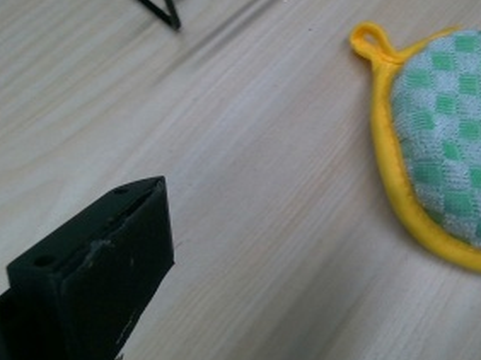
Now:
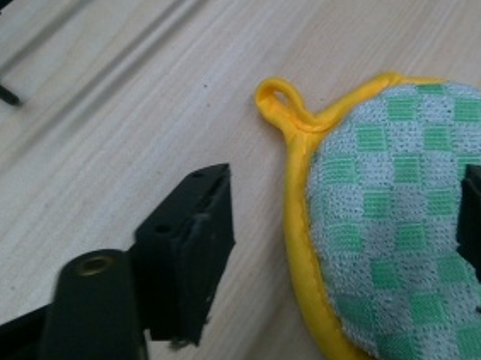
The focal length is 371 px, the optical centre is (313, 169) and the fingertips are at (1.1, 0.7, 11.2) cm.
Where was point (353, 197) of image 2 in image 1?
[429, 96]
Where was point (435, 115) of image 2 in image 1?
out of view
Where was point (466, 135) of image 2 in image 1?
out of view
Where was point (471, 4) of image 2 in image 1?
out of view
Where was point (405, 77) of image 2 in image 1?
[468, 29]
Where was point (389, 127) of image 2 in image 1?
[456, 55]
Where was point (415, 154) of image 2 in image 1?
[475, 75]
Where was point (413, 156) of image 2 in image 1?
[473, 76]
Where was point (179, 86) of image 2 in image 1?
[291, 28]
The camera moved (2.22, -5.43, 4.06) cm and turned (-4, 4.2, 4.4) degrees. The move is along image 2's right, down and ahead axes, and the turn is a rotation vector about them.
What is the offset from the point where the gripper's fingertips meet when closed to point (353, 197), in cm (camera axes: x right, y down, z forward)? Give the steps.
Same point in image 1: (429, 96)
Lens distortion: small
Corrected for the turn = (429, 96) rotated by (4, -4.2, -4.4) degrees = (395, 63)
Disparity in y = 63 − 197 = -134 px
Pixels from centre = 63 − 169 = -106 px
Depth = (focal length × move down − pixels from centre × move ahead) ÷ disparity = (371 × (-5.43) − (-106) × 4.06) ÷ (-134) = (-2014.53 − (-430.36)) ÷ (-134) = -1584.17 ÷ (-134) = 11.8 cm
Right of the camera = (x − centre x) × depth ÷ focal length = (353 − 313) × 11.8 ÷ 371 = 1.3 cm
Down from the camera = (y − centre y) × depth ÷ focal length = (197 − 169) × 11.8 ÷ 371 = 0.9 cm
From the fingertips = (right, down, depth) − fingertips = (1.3, 0.9, 11.8) − (1.1, 0.7, 11.2) = (0.2, 0.2, 0.6) cm
Between the fingers? yes
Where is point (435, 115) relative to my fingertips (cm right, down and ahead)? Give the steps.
Same point in image 1: out of view, so can't triangulate
Depth by eye ≈ 13.3 cm
Right of the camera = (x − centre x) × depth ÷ focal length = (435 − 313) × 13.3 ÷ 371 = 4.4 cm
Down from the camera = (y − centre y) × depth ÷ focal length = (115 − 169) × 13.3 ÷ 371 = -1.9 cm
From the fingertips = (right, down, depth) − fingertips = (4.4, -1.9, 13.3) − (1.1, 0.7, 11.2) = (3.3, -2.6, 2.1) cm
Between the fingers? no
